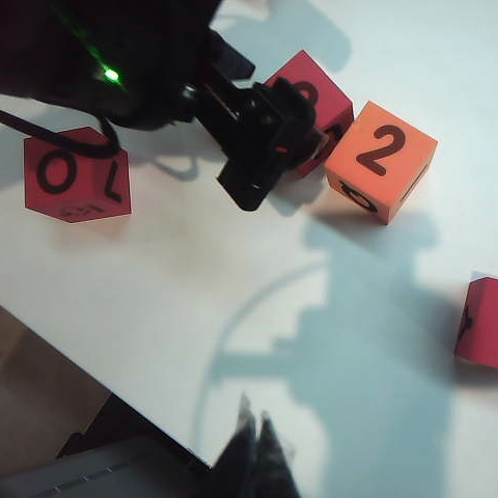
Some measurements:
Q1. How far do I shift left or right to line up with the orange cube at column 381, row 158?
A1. Just about 54 mm right.

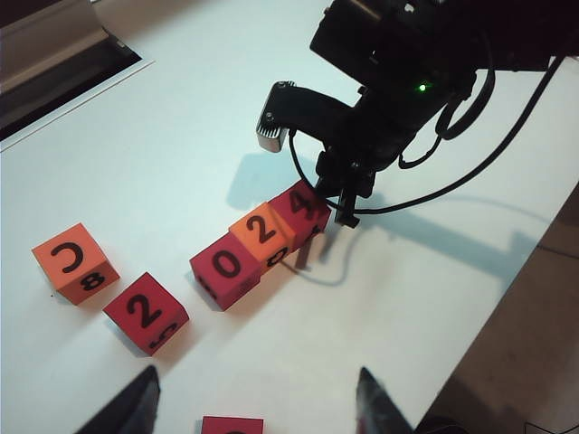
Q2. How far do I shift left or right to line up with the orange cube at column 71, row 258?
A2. Just about 208 mm left.

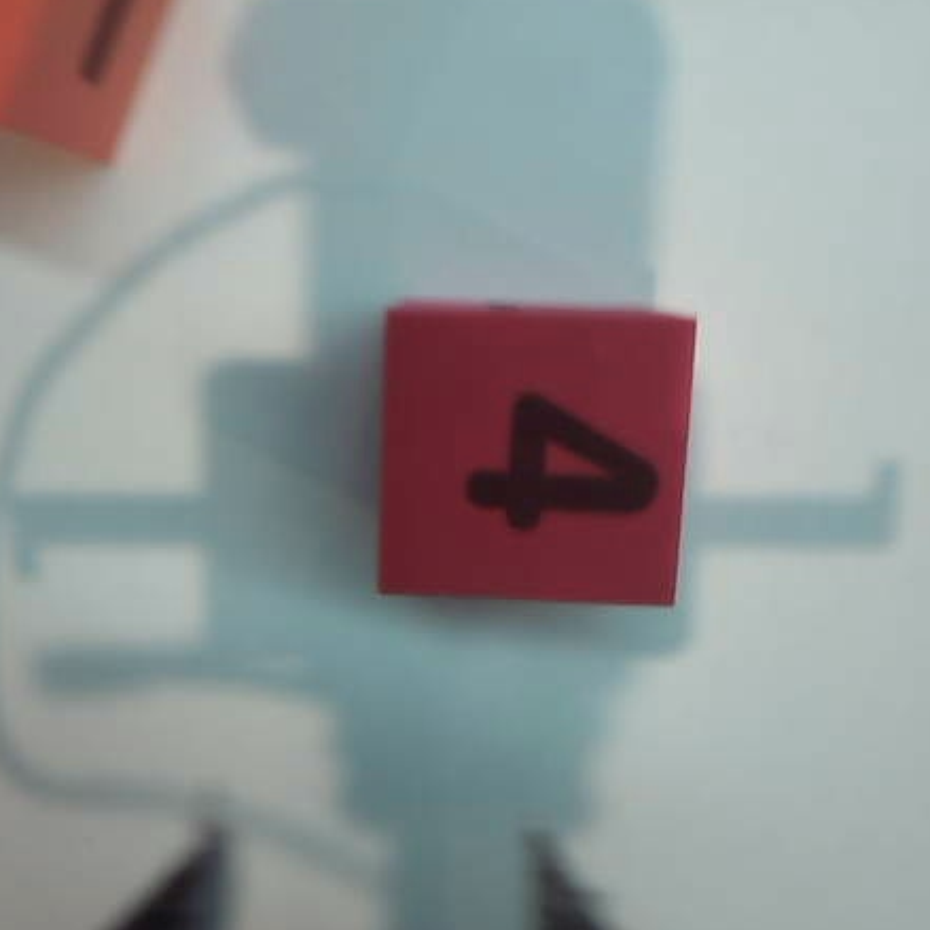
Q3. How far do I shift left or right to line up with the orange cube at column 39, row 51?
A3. Just about 62 mm left.

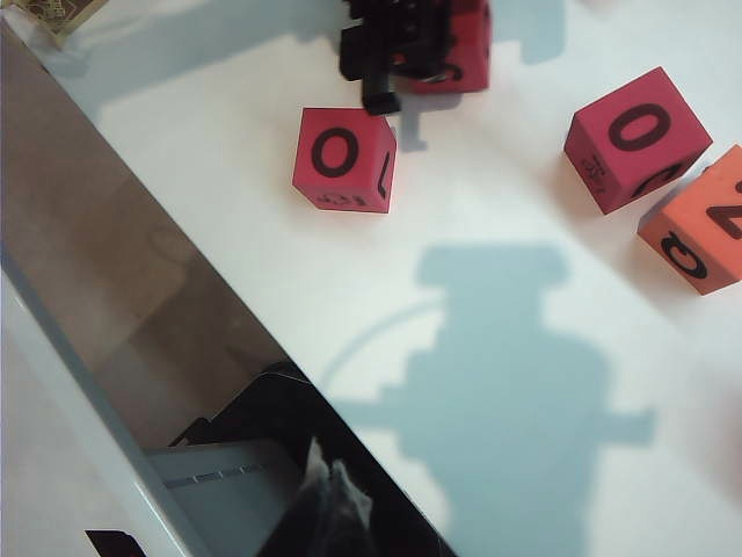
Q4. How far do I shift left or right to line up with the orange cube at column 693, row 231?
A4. Just about 164 mm right.

